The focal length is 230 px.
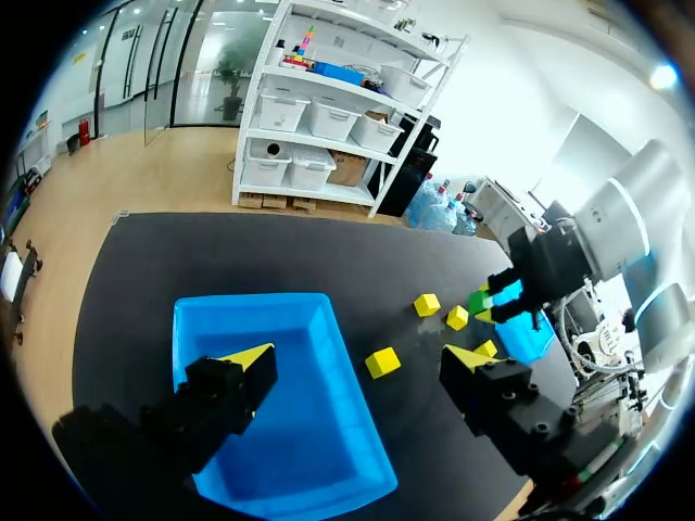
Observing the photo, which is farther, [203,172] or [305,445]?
[203,172]

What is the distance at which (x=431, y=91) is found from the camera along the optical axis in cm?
116.8

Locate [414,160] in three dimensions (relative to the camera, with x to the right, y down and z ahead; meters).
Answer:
(0.447, -0.836, 1.645)

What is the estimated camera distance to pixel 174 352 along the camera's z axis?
144 millimetres

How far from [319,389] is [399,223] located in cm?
192.5

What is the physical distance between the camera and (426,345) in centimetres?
34.8

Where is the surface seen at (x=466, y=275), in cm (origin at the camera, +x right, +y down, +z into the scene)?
(28.0, 2.6, 54.4)

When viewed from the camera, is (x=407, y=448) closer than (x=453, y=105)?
Yes

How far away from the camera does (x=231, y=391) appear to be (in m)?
0.06

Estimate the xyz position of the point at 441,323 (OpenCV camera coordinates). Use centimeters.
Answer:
(15.5, 10.9, 39.5)

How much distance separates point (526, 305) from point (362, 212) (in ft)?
5.82

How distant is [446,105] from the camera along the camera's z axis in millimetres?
1736

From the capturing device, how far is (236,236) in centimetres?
34.0

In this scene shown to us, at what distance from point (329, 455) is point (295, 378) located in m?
0.10

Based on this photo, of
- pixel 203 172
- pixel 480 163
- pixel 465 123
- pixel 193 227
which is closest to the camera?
pixel 193 227

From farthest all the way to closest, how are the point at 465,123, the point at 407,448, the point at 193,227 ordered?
the point at 465,123 → the point at 193,227 → the point at 407,448

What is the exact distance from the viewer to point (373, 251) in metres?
0.45

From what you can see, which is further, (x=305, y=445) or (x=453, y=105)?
(x=453, y=105)

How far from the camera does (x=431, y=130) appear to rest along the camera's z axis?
60.34 inches

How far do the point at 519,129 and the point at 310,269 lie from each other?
3256 millimetres

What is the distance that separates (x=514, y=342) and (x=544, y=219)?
2.72 meters

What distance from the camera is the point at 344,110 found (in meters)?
1.17

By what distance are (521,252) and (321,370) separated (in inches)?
10.80
